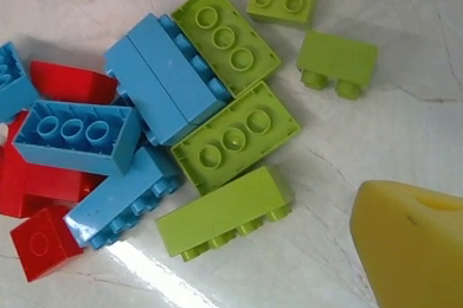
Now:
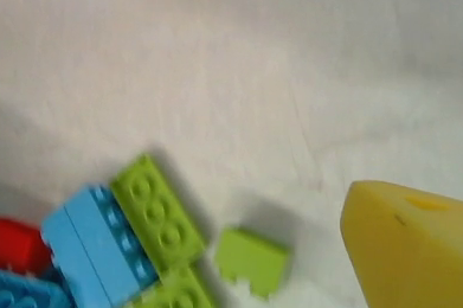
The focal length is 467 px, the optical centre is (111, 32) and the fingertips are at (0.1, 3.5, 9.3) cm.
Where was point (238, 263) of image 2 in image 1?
[324, 64]
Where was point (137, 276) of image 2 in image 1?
[214, 91]
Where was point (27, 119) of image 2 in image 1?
out of view
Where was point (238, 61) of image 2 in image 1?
out of view
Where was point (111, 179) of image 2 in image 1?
[174, 10]
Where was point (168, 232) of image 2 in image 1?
[239, 56]
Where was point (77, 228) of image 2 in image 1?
[143, 53]
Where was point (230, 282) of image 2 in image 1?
[313, 89]
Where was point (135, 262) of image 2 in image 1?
[210, 79]
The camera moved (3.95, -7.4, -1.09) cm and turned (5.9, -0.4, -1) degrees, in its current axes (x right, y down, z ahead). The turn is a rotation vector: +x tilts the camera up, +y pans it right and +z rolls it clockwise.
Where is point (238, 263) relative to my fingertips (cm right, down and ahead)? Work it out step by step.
In image 1: (324, 64)
Lens distortion: small
With the camera's turn undone = (324, 64) rotated by (-5.9, 0.4, 1) degrees = (330, 117)
Shift in y = 117 - 263 = -146 px
Pixels from centre = 117 - 32 = 85 px
Depth = (focal length * move down - pixels from centre * move ahead) / shift = (467 * (-7.4) - 85 * (-1.09)) / (-146) = (-3455.8 - (-92.65)) / (-146) = -3363.15 / (-146) = 23.0 cm
Right of the camera ~ 6.4 cm
Down from the camera ~ 11.5 cm
From the fingertips = (right, down, depth) - fingertips = (6.4, 11.5, 23.0) - (0.1, 3.5, 9.3) = (6.3, 8.0, 13.7) cm
If I closed now, would that point be between the fingertips? no
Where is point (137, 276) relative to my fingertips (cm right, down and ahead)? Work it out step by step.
In image 1: (214, 91)
Lens distortion: small
With the camera's turn undone = (214, 91) rotated by (-5.9, 0.4, 1) degrees = (218, 143)
Shift in y = 143 - 276 = -133 px
Pixels from centre = 143 - 32 = 111 px
Depth = (focal length * move down - pixels from centre * move ahead) / shift = (467 * (-7.4) - 111 * (-1.09)) / (-133) = (-3455.8 - (-120.99)) / (-133) = -3334.81 / (-133) = 25.1 cm
Right of the camera = (x - centre x) * depth / focal length = (137 - 111) * 25.1 / 467 = 1.4 cm
Down from the camera = (y - centre y) * depth / focal length = (276 - 32) * 25.1 / 467 = 13.1 cm
From the fingertips = (right, down, depth) - fingertips = (1.4, 13.1, 25.1) - (0.1, 3.5, 9.3) = (1.3, 9.6, 15.8) cm
If I closed now, would that point be between the fingertips? no
